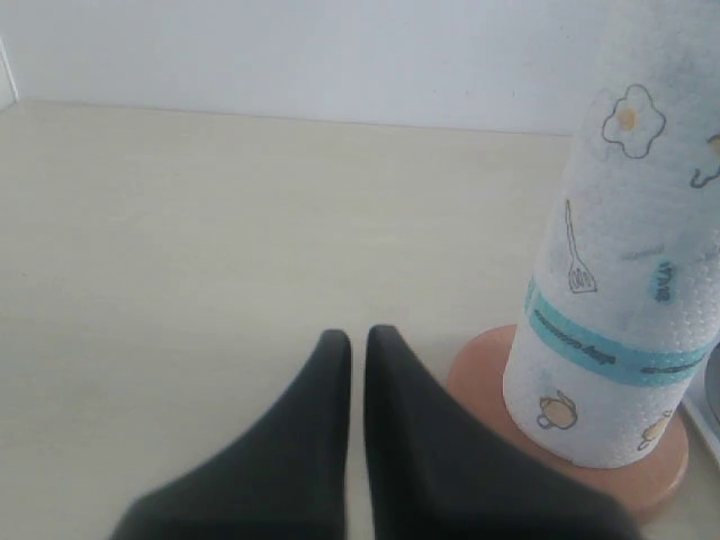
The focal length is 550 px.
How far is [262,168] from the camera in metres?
0.574

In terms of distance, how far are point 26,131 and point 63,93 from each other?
82mm

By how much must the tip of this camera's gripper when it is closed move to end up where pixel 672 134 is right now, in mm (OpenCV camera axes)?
(92, -65, 47)

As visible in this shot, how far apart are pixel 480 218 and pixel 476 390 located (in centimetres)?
23.3

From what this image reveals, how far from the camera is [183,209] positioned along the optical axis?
501mm

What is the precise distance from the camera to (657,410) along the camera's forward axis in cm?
23.0

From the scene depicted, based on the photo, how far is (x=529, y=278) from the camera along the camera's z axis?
43.4 cm

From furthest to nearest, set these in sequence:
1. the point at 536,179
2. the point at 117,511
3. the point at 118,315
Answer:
the point at 536,179, the point at 118,315, the point at 117,511

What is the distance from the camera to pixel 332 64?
63.5 centimetres

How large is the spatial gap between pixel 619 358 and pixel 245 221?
344mm

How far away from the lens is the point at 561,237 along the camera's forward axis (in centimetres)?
21.2

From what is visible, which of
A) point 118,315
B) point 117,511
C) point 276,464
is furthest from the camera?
point 118,315

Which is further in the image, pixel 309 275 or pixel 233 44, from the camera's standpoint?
pixel 233 44

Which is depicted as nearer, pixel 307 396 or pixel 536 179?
pixel 307 396

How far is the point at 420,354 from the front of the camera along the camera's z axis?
1.187 ft

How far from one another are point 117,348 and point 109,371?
0.065ft

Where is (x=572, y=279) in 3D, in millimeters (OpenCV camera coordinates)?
(82, 13, 213)

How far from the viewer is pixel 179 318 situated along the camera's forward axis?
0.384 meters

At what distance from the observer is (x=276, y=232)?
0.475m

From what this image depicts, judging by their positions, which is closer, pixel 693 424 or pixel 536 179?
pixel 693 424

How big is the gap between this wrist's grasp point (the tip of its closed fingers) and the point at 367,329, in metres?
0.264

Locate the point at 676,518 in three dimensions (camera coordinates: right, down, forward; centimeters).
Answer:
(15.7, 13.5, 27.6)

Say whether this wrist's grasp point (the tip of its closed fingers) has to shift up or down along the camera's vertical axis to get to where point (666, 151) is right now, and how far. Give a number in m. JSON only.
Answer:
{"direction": "up", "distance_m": 0.060}

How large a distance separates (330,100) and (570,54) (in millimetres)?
273

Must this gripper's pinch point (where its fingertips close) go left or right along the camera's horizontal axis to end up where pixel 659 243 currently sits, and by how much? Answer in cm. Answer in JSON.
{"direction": "right", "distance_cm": 9.7}

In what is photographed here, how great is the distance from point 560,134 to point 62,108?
23.77 inches

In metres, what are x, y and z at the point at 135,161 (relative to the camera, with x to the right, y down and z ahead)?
(-0.230, -0.087, 0.577)
